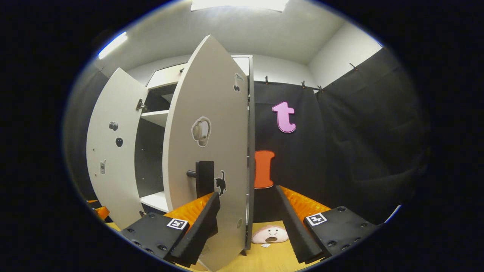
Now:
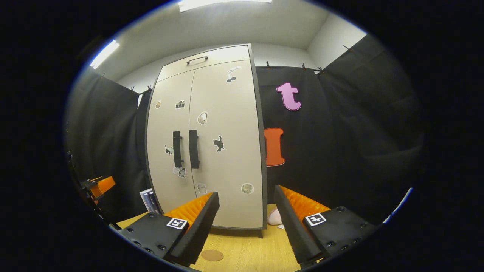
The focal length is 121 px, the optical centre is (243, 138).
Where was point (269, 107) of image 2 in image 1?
[263, 127]
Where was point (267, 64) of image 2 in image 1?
[265, 79]
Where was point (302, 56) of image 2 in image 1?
[303, 72]
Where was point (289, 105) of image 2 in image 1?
[283, 127]
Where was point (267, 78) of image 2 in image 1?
[264, 95]
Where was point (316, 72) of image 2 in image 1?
[315, 91]
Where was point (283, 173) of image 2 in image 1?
[270, 195]
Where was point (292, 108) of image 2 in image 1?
[286, 130]
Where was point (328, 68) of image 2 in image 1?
[328, 87]
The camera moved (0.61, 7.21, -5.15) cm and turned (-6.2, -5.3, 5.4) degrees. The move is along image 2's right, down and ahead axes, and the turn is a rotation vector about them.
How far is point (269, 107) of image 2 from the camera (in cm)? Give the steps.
In image 1: (263, 127)
Lens distortion: too large to triangulate
Depth ≈ 90.0 cm
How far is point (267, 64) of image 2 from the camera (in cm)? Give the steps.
In image 1: (265, 79)
Lens distortion: too large to triangulate
Depth ≈ 100.7 cm
